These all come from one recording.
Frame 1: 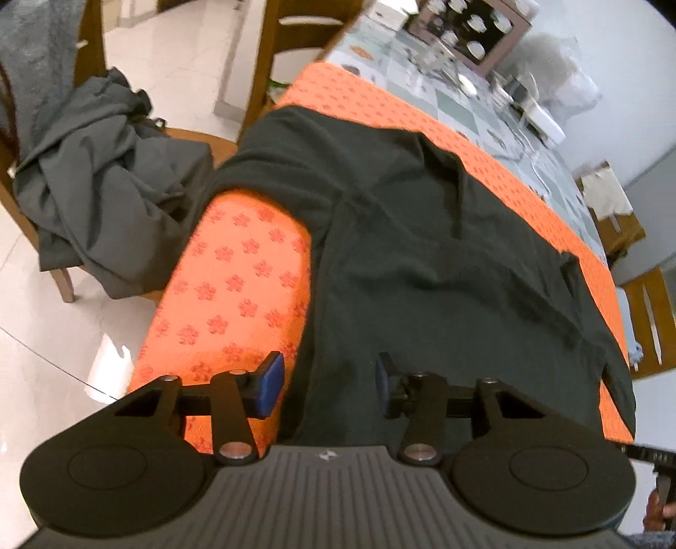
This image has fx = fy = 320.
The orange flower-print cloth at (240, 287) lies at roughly 19.4 cm from the camera.
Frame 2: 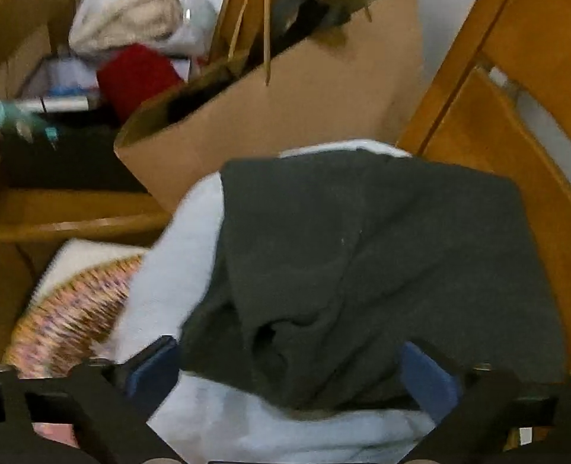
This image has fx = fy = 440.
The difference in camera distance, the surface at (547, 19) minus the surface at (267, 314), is 8.2 cm.
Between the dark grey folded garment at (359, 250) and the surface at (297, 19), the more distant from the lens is the surface at (297, 19).
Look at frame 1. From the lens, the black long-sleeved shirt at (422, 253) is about 25.4 cm away.
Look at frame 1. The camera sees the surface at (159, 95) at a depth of 121.4 cm.
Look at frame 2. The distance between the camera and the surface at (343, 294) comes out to 19.3 cm.
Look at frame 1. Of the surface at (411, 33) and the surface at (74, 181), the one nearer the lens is the surface at (74, 181).
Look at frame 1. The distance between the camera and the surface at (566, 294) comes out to 36.0 cm.
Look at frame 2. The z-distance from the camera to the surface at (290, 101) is 42.6 cm.
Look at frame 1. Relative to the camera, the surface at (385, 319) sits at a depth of 21.4 cm.
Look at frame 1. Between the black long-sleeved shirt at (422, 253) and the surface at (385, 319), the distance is 7.5 cm.
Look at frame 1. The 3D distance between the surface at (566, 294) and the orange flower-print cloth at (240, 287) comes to 42.9 cm.
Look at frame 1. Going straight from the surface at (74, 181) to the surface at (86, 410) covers 68.3 cm.
